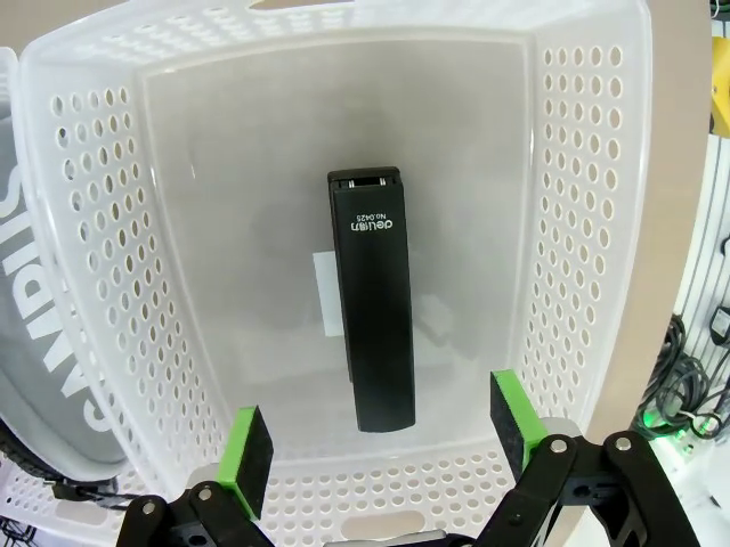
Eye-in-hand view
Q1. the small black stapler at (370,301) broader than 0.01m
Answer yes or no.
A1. Yes.

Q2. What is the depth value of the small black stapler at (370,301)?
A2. 0.177m.

